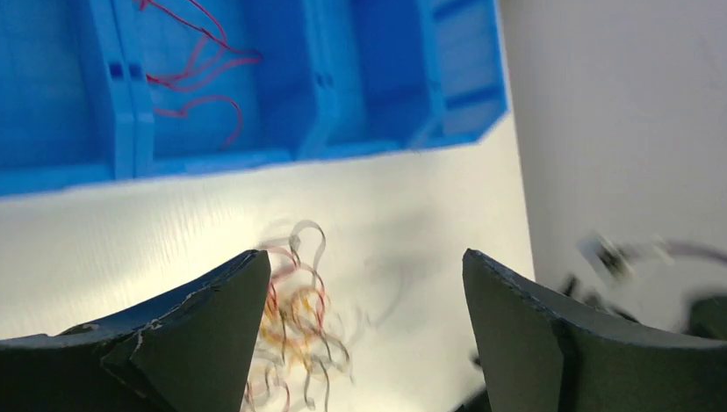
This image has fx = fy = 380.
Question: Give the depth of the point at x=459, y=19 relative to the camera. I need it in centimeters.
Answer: 54.1 cm

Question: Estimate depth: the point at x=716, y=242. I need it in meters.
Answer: 0.601 m

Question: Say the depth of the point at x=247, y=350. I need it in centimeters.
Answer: 12.3 cm

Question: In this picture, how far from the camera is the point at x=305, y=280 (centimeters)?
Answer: 44.9 cm

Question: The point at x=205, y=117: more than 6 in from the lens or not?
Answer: yes

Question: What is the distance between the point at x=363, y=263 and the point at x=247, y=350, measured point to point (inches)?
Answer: 15.2 in

